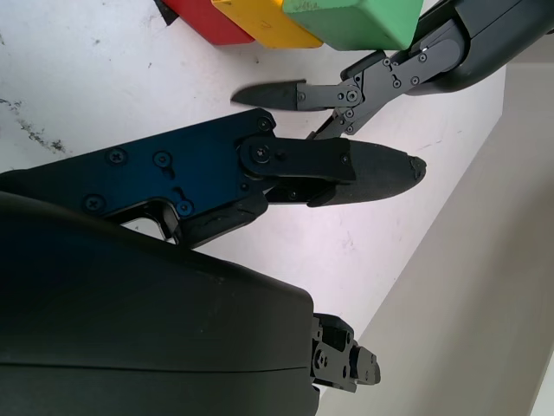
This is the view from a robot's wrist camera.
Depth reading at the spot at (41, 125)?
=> Measured from the camera, the spot at (41, 125) is 188 mm away.
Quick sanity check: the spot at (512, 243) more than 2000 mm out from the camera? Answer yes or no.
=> No.
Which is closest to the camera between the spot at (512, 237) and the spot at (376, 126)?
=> Looking at the spot at (512, 237) and the spot at (376, 126), what sits nearer the lens is the spot at (376, 126).
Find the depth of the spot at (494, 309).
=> The spot at (494, 309) lies at roughly 823 mm from the camera.
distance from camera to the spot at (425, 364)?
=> The camera's distance to the spot at (425, 364) comes out to 787 mm.
